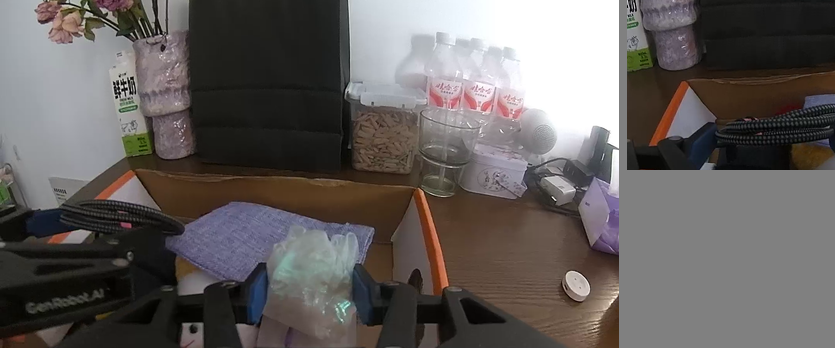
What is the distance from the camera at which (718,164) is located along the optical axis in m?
0.22

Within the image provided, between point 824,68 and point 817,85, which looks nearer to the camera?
point 817,85

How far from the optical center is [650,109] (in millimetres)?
380

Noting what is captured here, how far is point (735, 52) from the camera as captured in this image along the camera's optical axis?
45.4 cm

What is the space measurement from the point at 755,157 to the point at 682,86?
12.6cm

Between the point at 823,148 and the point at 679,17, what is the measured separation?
36.1 cm

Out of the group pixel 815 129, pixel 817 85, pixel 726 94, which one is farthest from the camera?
pixel 726 94

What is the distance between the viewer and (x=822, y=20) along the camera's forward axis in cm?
39.1

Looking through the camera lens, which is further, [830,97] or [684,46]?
[684,46]

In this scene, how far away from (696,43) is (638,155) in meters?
0.43

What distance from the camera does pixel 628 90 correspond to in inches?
17.78

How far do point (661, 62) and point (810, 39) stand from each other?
32.2 centimetres

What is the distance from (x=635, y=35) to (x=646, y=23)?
0.225 feet

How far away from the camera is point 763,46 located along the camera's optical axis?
17.23 inches

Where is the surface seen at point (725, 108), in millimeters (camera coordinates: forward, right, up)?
(308, -8, -30)

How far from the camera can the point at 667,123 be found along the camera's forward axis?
0.23 metres

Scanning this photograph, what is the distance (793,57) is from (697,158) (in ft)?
1.19

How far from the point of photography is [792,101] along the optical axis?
11.35 inches

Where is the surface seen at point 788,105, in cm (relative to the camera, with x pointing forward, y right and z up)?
(29.3, 7.3, -2.7)

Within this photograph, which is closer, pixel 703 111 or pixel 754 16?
pixel 703 111

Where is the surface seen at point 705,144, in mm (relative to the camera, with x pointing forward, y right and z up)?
(123, -14, -32)

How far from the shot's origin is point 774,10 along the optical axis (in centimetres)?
40.5

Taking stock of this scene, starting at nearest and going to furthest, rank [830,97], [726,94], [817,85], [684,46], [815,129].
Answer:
[815,129] < [830,97] < [817,85] < [726,94] < [684,46]
